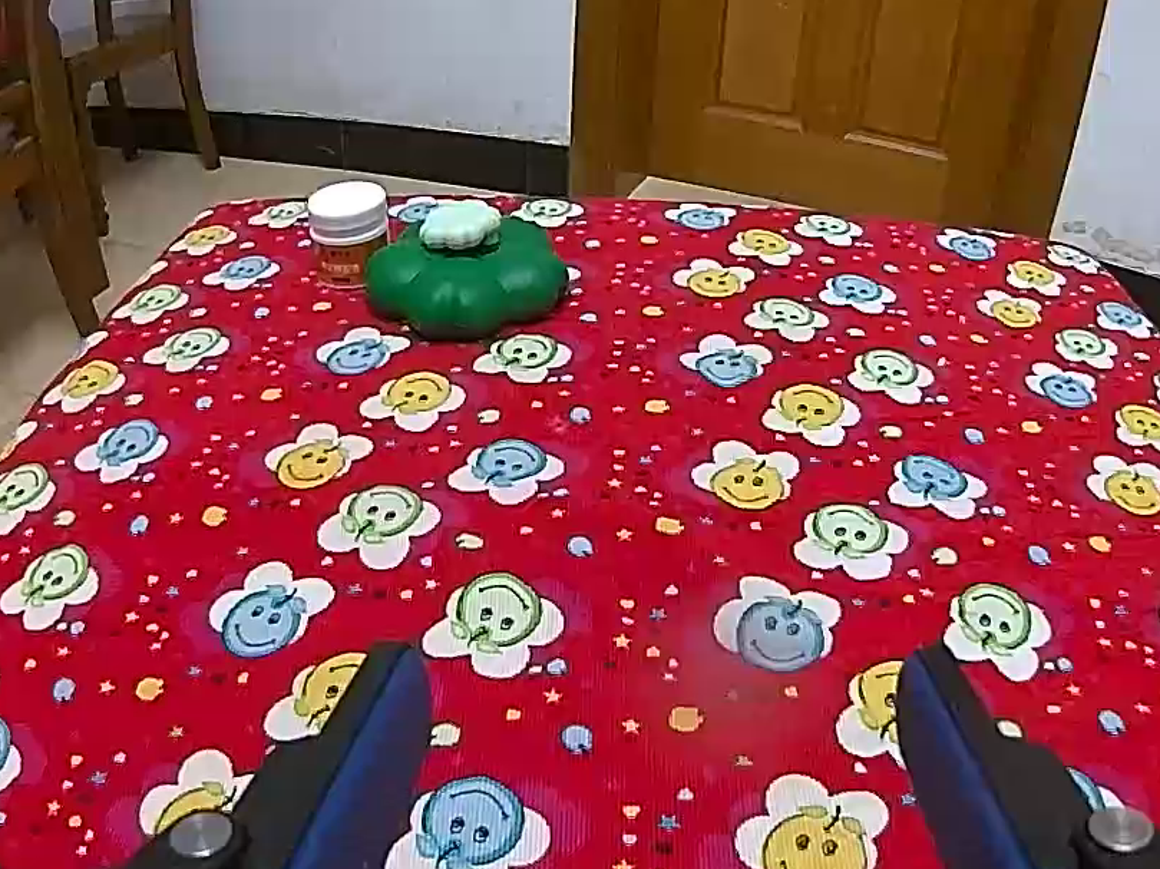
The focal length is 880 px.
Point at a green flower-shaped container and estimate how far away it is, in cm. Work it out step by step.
Position in the image: (471, 288)
Edge pixels: (368, 292), (566, 268)
Span in pixels = √((566 - 368)² + (292 - 268)²) = 199 px
Actual span ≈ 9.2 cm
Distance = focal length · actual span / span in pixels = 880 · 9.2 / 199 = 40.7 cm
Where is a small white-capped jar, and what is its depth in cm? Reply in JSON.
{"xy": [349, 231], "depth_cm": 39.5}
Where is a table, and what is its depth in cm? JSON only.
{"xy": [628, 486], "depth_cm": 30.9}
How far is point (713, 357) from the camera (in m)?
0.379
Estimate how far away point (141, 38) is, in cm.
157.7
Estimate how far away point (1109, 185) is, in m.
1.483
